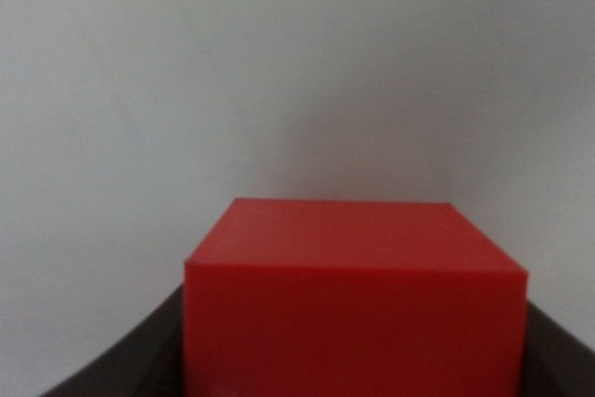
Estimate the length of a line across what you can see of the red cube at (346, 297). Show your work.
True size ≈ 5.5 cm
Endpoints: (183, 297), (525, 297)
Apparent size = 525 - 183 = 342 px
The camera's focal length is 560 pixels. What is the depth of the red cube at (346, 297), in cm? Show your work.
Distance = focal length * true size / apparent size = 560 * 5.5 / 342 = 9.0 cm
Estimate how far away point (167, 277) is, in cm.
15.5
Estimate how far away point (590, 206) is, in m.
0.150
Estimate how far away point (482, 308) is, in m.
0.090
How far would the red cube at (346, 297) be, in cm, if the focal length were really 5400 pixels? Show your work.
Distance = focal length * true size / apparent size = 5400 * 5.5 / 342 = 86.8 cm
